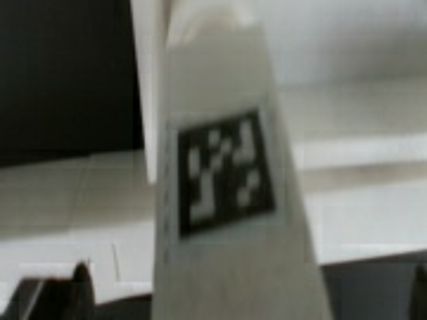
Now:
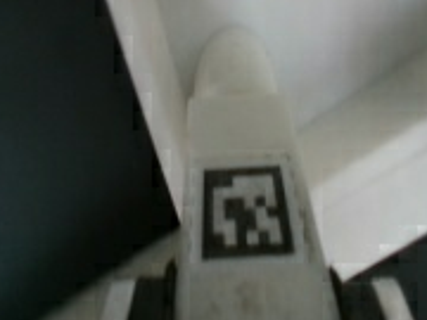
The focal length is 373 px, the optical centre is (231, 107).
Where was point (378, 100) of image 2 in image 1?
[346, 112]
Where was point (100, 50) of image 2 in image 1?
out of view
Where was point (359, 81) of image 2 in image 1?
[330, 88]
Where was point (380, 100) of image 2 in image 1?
[348, 113]
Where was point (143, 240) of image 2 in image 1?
[95, 142]
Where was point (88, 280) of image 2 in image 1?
[26, 157]
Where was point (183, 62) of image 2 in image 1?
out of view
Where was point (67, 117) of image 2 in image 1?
out of view
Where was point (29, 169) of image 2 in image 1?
out of view
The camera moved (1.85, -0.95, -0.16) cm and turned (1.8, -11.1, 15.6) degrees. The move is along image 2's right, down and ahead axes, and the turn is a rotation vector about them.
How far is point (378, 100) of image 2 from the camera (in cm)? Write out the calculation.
Match in image 1: (346, 112)
Lens distortion: small
Without the rotation = (346, 112) rotated by (-1.8, 11.1, -15.6) degrees = (429, 80)
Shift in x = 429 - 378 = 51 px
Pixels from centre = 429 - 231 = 198 px
Depth = (focal length * move right - pixels from centre * move ahead) / shift = (373 * 1.85 - 198 * (-0.16)) / 51 = (690.05 - (-31.68)) / 51 = 721.73 / 51 = 14.2 cm
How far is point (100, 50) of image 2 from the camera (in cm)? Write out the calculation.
Match in image 1: out of view, so can't triangulate
Depth: about 15.0 cm
